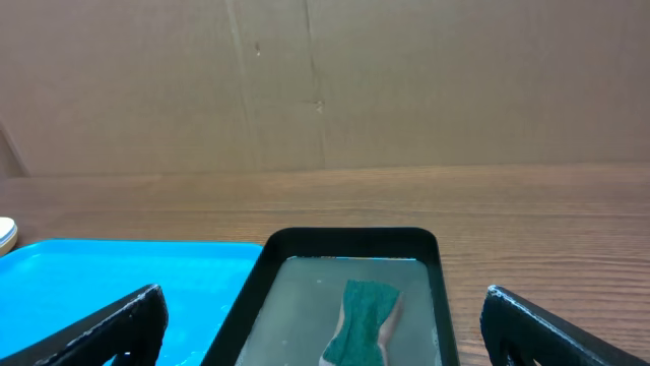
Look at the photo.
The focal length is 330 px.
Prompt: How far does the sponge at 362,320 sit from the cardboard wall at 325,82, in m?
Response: Straight line: 0.426 m.

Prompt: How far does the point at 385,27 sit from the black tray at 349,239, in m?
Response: Straight line: 0.353 m.

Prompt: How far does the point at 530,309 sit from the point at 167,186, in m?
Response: Straight line: 0.703 m.

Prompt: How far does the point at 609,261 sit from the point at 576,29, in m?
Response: Straight line: 0.342 m.

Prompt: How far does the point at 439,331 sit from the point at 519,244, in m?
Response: Straight line: 0.174 m.

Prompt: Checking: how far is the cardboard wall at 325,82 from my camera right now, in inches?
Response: Around 23.1 in.

